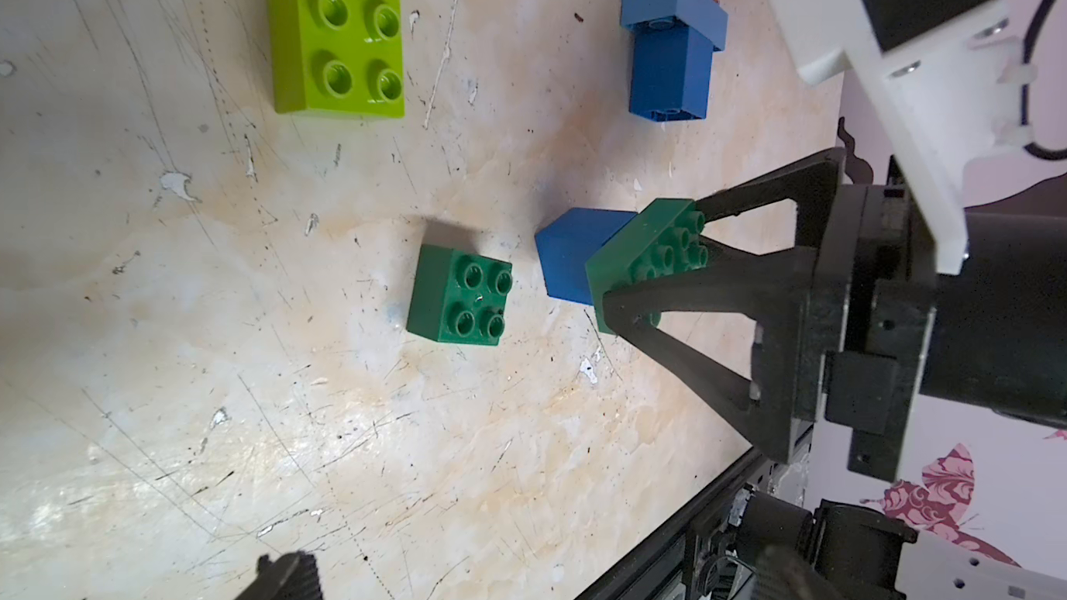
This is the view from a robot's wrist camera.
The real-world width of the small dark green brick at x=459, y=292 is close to 3.5 cm.
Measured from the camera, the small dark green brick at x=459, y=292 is 18.7 cm away.
